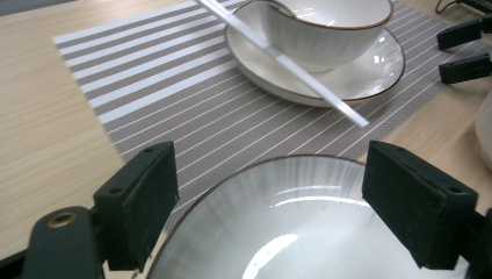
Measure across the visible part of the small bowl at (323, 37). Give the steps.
Real size ≈ 9.2 cm
Edges: (267, 36), (378, 36)
Apparent size = 378 − 267 = 111 px
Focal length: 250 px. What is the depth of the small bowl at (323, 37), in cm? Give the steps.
Depth = focal length × real size / apparent size = 250 × 9.2 / 111 = 20.7 cm
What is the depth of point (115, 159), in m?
0.19
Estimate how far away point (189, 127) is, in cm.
21.6
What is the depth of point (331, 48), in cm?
20.2
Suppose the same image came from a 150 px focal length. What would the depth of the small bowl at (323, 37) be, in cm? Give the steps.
Depth = focal length × real size / apparent size = 150 × 9.2 / 111 = 12.4 cm
